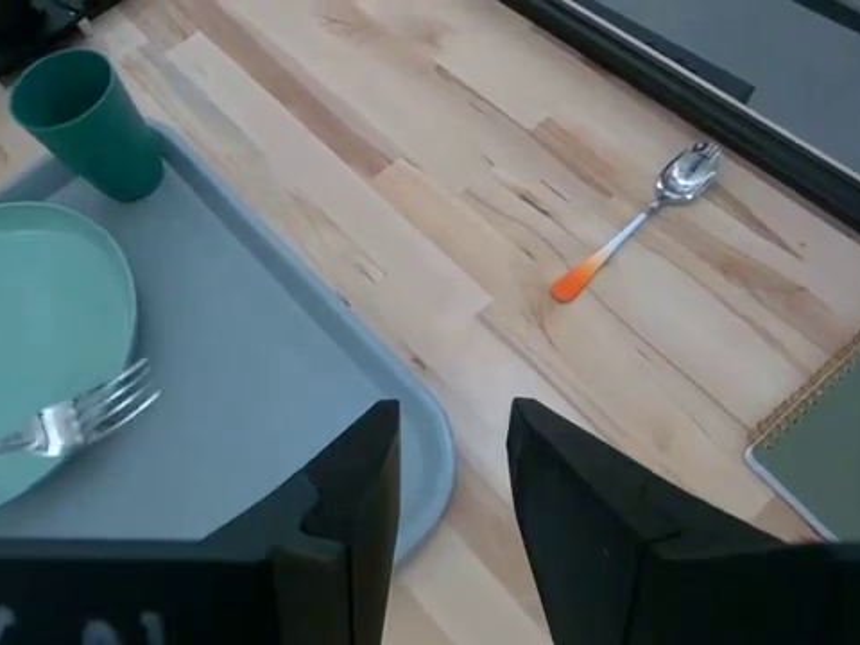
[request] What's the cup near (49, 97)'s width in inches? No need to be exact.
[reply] 3 in
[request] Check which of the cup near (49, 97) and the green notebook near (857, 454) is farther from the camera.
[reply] the cup
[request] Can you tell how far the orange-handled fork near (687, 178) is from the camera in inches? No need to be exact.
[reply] 17 in
